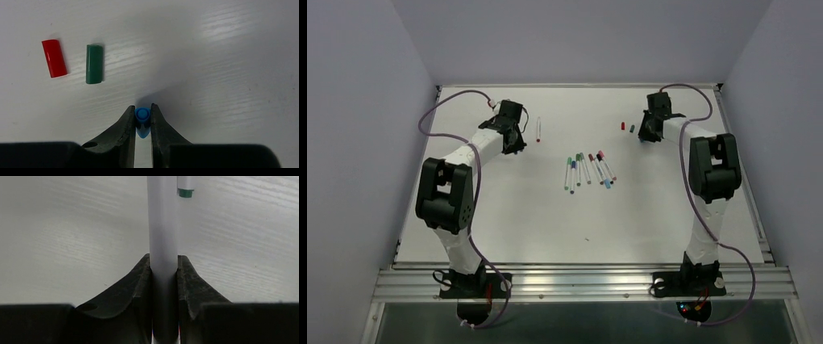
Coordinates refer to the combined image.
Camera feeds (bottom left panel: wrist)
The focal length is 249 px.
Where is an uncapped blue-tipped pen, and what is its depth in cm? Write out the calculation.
Position in the image: (162, 203)
Opposite edges: (149, 241), (176, 241)
Apparent size = 176 - 149 = 27 px
Actual size ~ 1.2 cm
Distance = focal length * actual size / apparent size = 249 * 1.2 / 27 = 11.1 cm
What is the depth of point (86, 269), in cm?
20.7
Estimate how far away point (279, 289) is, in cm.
22.9
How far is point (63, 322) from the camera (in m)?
0.034
